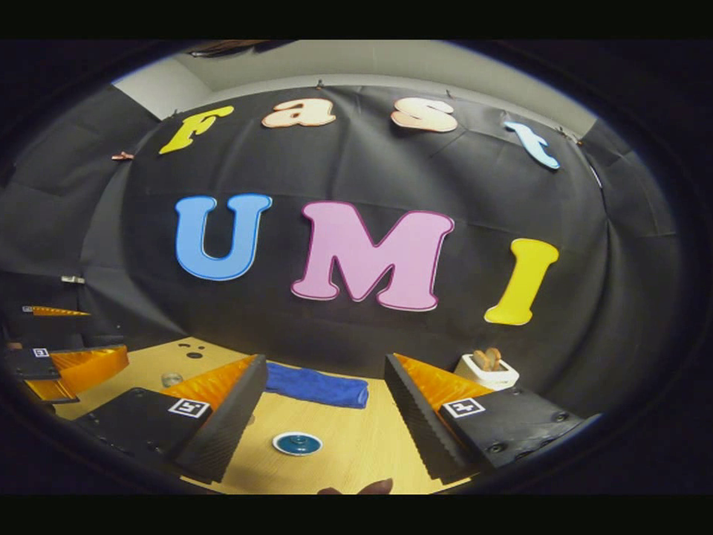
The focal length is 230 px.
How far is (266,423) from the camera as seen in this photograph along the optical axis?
348 millimetres

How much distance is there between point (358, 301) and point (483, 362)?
42.5 centimetres

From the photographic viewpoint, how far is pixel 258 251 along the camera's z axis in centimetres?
57.6

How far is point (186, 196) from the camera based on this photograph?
0.543 m

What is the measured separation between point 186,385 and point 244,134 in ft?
2.827

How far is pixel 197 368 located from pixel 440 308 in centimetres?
74.3

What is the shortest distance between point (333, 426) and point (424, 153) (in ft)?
2.735

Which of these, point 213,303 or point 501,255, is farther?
point 213,303

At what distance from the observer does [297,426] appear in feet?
1.202

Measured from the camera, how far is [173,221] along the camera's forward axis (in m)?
0.533

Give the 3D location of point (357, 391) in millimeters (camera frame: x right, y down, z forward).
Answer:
(16, 404, 556)

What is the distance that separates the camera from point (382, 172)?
54.3cm

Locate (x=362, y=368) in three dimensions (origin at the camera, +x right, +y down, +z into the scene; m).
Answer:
(0.026, 0.323, 0.578)

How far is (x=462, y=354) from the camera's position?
21.88 inches

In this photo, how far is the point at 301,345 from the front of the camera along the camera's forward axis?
22.90 inches

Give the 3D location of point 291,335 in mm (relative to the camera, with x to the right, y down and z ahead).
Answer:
(-177, 213, 581)

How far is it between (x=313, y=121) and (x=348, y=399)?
3.182 feet

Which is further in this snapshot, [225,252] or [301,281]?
[225,252]

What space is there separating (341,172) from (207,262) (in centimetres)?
50.2

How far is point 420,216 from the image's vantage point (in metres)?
0.528
